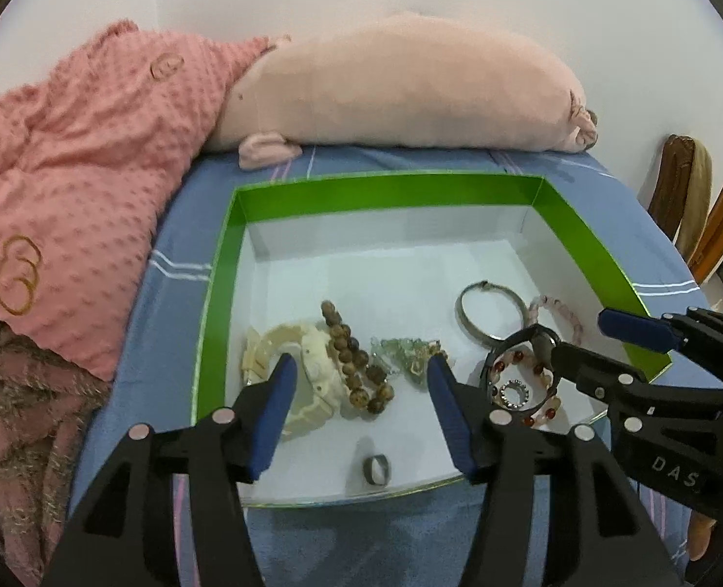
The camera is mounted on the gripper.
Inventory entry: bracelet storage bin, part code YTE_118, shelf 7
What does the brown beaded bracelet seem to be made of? It seems to be made of round wooden or stone beads.
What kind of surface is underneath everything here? It is a surface covered with blue fabric that has thin pale stripes.
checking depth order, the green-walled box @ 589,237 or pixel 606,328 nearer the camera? pixel 606,328
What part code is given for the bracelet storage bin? YTE_118
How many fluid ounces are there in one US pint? There are 16 US fluid ounces in one US pint.
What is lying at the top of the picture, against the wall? A plump, pale pink cushion or plush
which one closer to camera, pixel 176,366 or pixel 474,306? pixel 176,366
